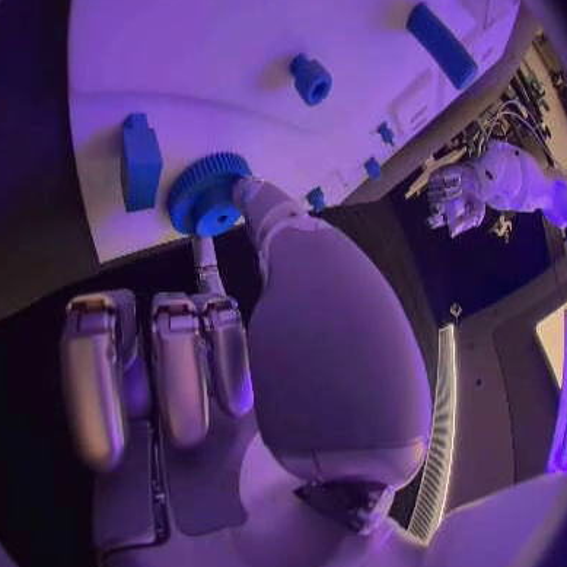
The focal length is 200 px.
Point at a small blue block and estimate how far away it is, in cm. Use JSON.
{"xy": [140, 162], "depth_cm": 5.3}
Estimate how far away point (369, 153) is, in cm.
21.7
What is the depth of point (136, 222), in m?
0.113
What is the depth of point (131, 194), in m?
0.060
